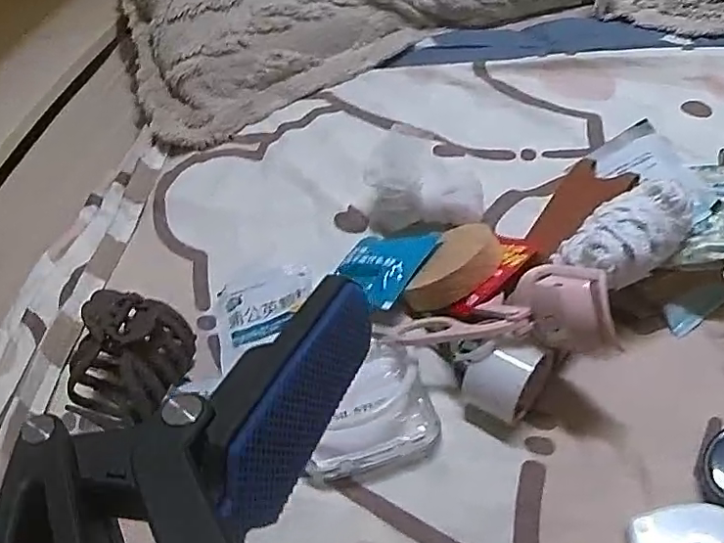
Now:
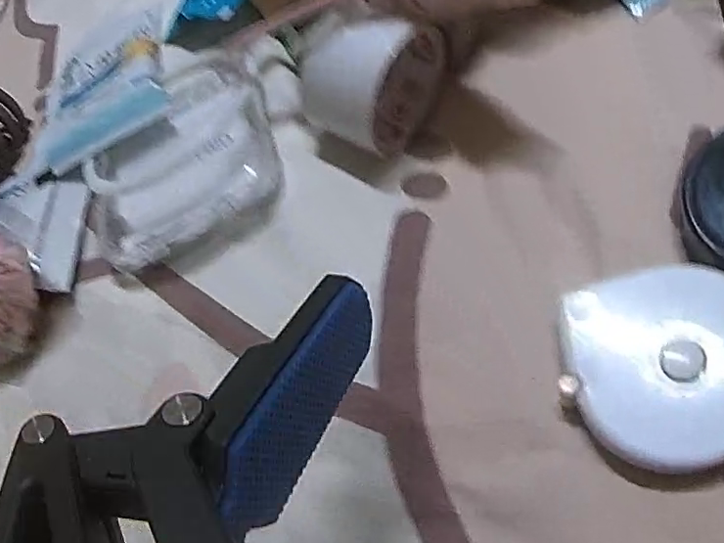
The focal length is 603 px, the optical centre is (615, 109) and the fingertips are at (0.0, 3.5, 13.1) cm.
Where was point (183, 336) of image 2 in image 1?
[369, 524]
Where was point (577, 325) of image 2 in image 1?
[641, 535]
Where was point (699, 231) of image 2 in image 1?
[710, 482]
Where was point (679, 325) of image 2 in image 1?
[697, 535]
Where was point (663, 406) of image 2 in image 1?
out of view
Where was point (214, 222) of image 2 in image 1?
[394, 456]
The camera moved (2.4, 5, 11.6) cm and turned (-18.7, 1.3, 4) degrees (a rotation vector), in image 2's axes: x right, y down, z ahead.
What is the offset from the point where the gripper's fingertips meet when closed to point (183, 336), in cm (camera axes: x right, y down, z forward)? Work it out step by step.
Same point in image 1: (369, 524)
Lens distortion: too large to triangulate
Depth by eye ~ 13.3 cm
Right of the camera ~ -12.6 cm
Down from the camera ~ 6.6 cm
From the fingertips = (right, down, depth) - fingertips = (-12.6, 6.6, 13.3) - (0.0, 3.5, 13.1) = (-12.6, 3.1, 0.2) cm
If I closed now, would that point be between the fingertips? no
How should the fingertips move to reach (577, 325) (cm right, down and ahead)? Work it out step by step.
Same point in image 1: (641, 535)
Lens distortion: too large to triangulate
Depth by eye ~ 13.5 cm
Right of the camera ~ -0.9 cm
Down from the camera ~ 5.1 cm
From the fingertips = (right, down, depth) - fingertips = (-0.9, 5.1, 13.5) - (0.0, 3.5, 13.1) = (-0.9, 1.6, 0.4) cm
If I closed now, would that point be between the fingertips? maybe
